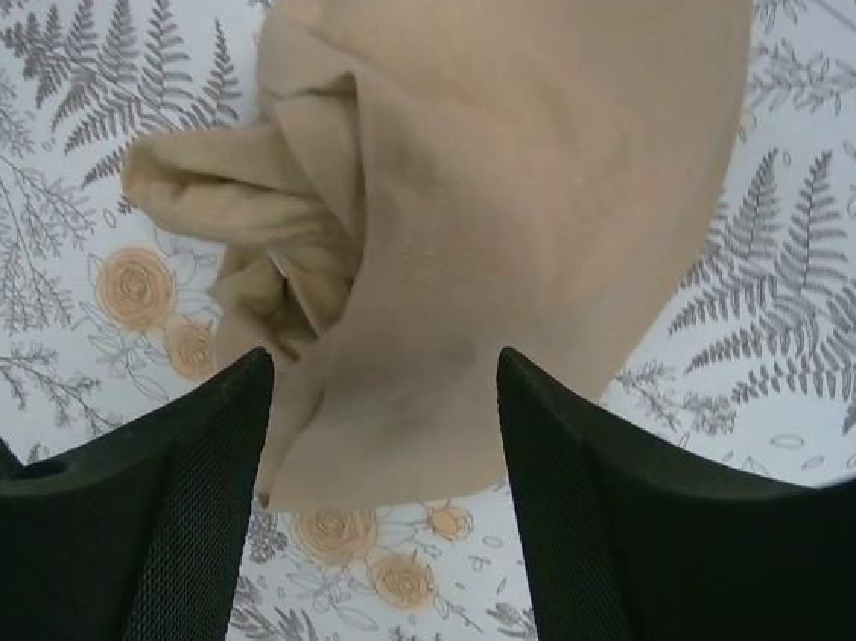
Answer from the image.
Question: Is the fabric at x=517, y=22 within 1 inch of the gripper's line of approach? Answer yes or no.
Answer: no

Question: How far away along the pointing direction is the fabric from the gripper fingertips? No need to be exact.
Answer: around 4 inches

